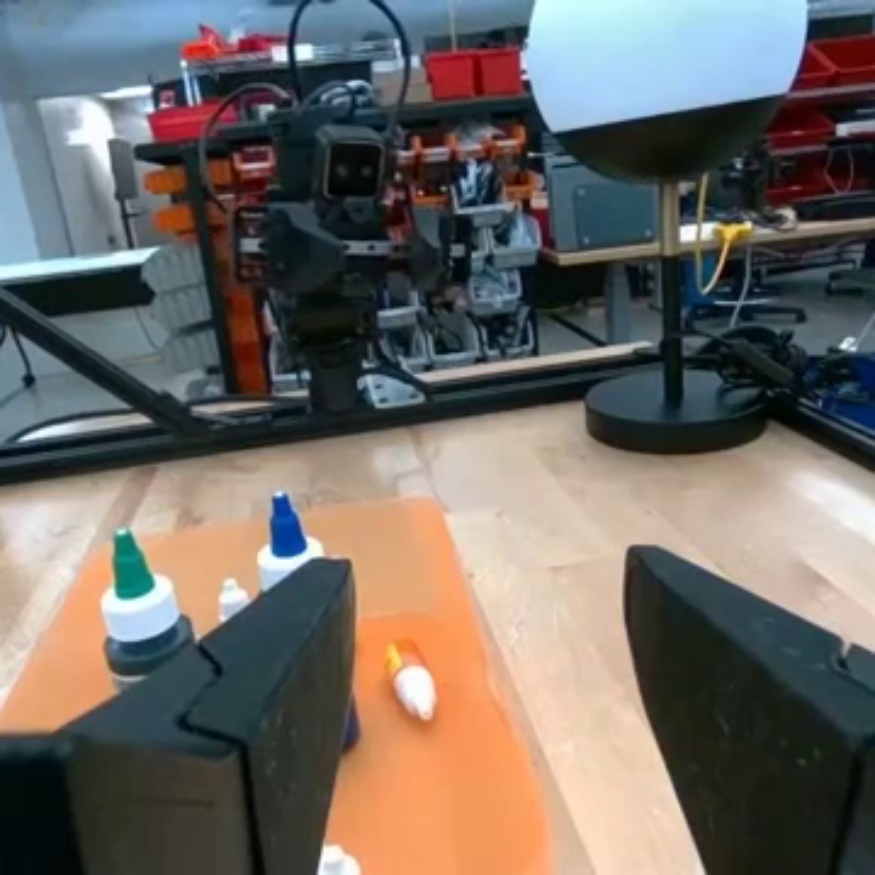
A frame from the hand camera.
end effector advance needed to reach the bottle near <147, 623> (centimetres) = 17.5
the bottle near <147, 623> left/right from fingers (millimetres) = 121 to the left
